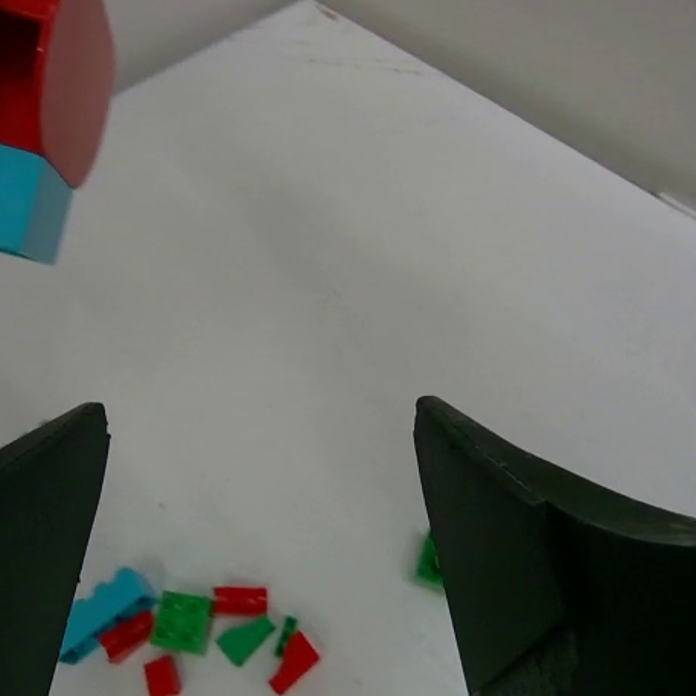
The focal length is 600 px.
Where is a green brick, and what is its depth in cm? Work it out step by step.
Position in the image: (181, 626)
Endpoints: (157, 618), (208, 627)
Size in pixels = √((208 − 157)² + (627 − 618)²) = 52 px
True size ≈ 3.2 cm
Depth = focal length × true size / size in pixels = 600 × 3.2 / 52 = 36.9 cm
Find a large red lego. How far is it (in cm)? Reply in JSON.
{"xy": [23, 83], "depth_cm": 10.7}
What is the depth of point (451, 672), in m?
0.345
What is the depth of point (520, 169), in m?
0.553
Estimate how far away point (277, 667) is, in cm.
35.6
